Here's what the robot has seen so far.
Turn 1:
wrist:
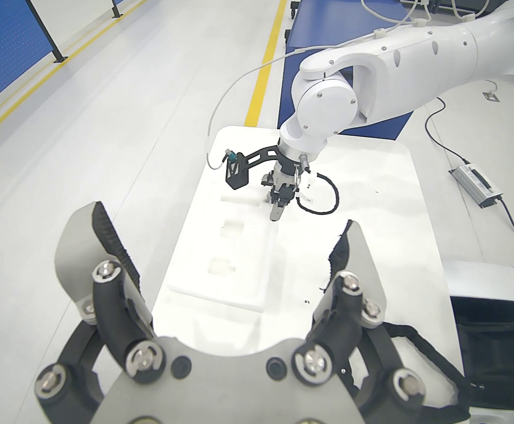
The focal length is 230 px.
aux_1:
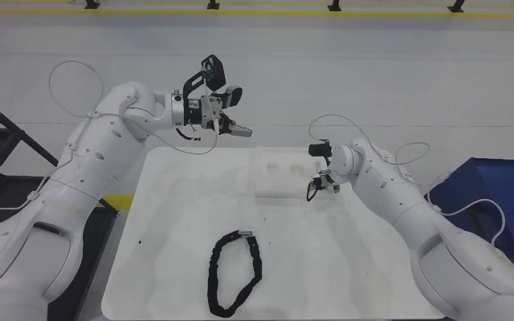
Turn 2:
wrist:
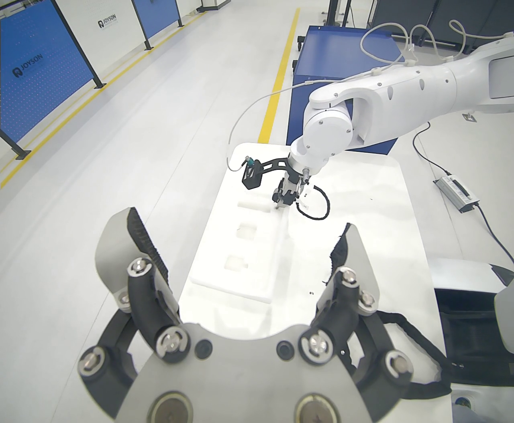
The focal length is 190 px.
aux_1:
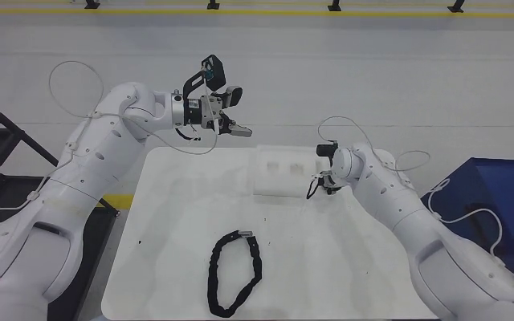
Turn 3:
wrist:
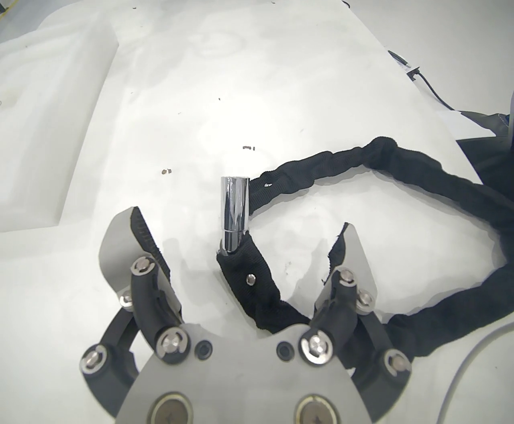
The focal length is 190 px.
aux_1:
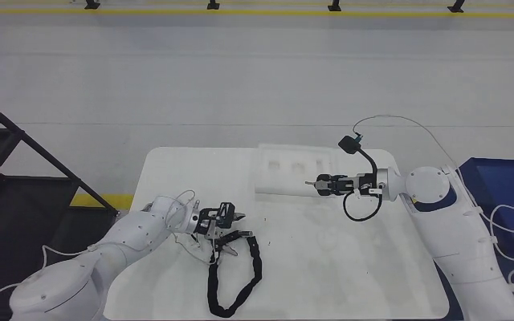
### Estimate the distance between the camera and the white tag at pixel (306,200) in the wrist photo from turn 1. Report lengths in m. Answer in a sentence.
The estimated depth of the white tag at pixel (306,200) in the wrist photo from turn 1 from the camera is 0.602m.

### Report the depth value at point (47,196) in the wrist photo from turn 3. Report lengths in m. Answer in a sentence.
The distance from the camera to point (47,196) in the wrist photo from turn 3 is 0.158m.

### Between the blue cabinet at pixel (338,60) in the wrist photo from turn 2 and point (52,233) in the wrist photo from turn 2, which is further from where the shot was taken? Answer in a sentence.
Comparing point (52,233) in the wrist photo from turn 2 with the blue cabinet at pixel (338,60) in the wrist photo from turn 2, the object at greater depth is point (52,233) in the wrist photo from turn 2.

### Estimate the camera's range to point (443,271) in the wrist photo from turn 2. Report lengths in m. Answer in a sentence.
Point (443,271) in the wrist photo from turn 2 lies at roughly 0.694m from the camera.

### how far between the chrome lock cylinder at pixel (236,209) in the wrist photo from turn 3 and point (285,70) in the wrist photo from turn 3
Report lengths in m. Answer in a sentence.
A straight line from the chrome lock cylinder at pixel (236,209) in the wrist photo from turn 3 to point (285,70) in the wrist photo from turn 3 would be 0.208m long.

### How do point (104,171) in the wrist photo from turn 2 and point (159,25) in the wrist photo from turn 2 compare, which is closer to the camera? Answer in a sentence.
Between point (159,25) in the wrist photo from turn 2 and point (104,171) in the wrist photo from turn 2, the nearer to the camera turns out to be point (104,171) in the wrist photo from turn 2.

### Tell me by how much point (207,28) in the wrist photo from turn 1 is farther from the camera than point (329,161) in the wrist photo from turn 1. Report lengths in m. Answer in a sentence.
Point (207,28) in the wrist photo from turn 1 sits deeper in the scene than point (329,161) in the wrist photo from turn 1, by 1.985m.

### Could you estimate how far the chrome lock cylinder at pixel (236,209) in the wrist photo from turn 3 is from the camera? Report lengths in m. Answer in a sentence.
The camera sees the chrome lock cylinder at pixel (236,209) in the wrist photo from turn 3 at a depth of 0.120m.

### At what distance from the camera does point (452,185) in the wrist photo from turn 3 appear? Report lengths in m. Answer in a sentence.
Point (452,185) in the wrist photo from turn 3 sits 0.138m from the camera.

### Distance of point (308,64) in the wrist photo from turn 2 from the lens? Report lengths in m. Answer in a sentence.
The distance from the camera to point (308,64) in the wrist photo from turn 2 is 0.660m.

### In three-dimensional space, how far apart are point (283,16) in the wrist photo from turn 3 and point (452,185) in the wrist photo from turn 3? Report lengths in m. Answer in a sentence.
As the crow flies, point (283,16) in the wrist photo from turn 3 to point (452,185) in the wrist photo from turn 3 is 0.330m.

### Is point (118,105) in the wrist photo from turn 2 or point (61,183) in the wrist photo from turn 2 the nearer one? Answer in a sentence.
Of point (61,183) in the wrist photo from turn 2 and point (118,105) in the wrist photo from turn 2, the one nearer the lens is point (61,183) in the wrist photo from turn 2.

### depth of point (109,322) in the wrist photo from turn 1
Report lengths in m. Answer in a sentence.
The distance between the lens and point (109,322) in the wrist photo from turn 1 is 0.066m.

